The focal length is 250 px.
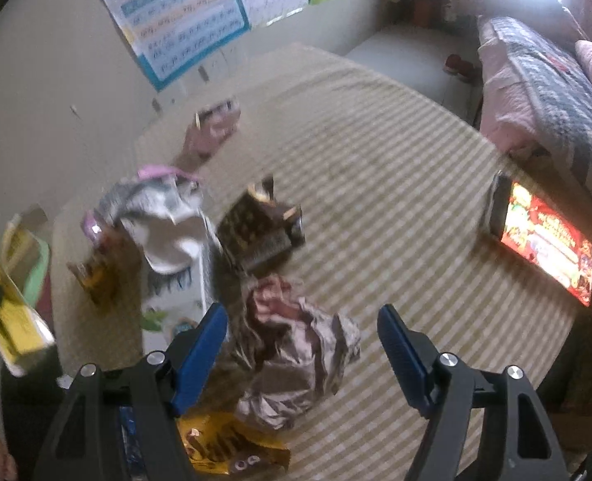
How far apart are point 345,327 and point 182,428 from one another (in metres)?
0.119

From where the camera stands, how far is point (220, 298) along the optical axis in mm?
179

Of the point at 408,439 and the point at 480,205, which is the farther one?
the point at 480,205

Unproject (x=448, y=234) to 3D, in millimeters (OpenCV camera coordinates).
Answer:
(114, -5, 166)

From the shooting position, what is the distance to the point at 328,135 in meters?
0.231

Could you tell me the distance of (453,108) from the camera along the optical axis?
83.1cm

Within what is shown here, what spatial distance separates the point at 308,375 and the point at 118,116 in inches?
26.83

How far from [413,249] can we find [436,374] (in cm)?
11.6

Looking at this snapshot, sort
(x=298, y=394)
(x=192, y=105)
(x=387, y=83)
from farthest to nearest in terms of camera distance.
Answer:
(x=192, y=105)
(x=387, y=83)
(x=298, y=394)

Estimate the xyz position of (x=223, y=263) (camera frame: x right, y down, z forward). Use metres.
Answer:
(-0.054, 0.017, 0.185)

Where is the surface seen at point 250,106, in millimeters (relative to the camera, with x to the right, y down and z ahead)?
(-57, -165, 278)

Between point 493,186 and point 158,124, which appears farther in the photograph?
point 158,124

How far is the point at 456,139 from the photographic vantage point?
20.4 cm

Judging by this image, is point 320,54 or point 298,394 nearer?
point 298,394

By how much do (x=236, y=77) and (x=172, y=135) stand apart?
137 millimetres

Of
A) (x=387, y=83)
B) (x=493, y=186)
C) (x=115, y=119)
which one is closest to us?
(x=493, y=186)

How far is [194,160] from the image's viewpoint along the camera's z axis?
253mm

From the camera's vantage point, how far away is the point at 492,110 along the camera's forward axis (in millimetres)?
242

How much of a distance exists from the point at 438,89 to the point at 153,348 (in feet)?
4.386

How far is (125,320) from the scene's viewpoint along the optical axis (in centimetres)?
18.6

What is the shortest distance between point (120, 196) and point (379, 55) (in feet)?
5.041

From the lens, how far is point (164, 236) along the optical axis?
0.134 meters

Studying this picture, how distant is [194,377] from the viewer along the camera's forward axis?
74mm
